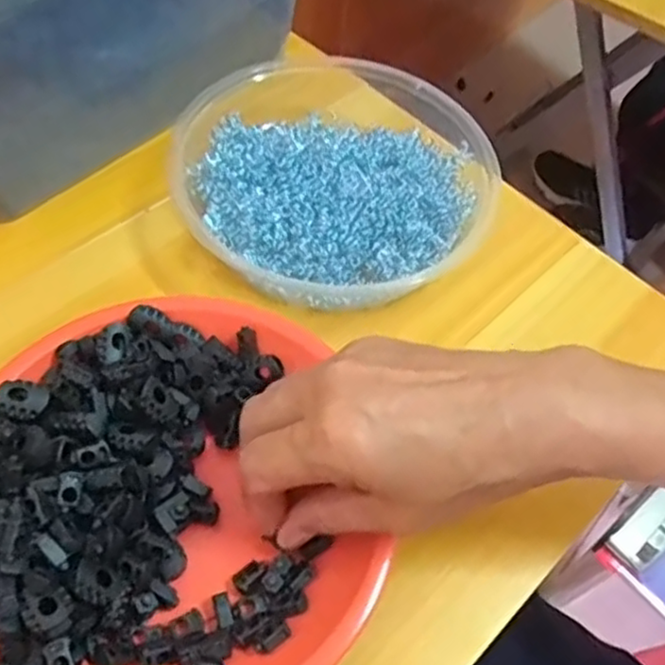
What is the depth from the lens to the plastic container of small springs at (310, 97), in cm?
41.6
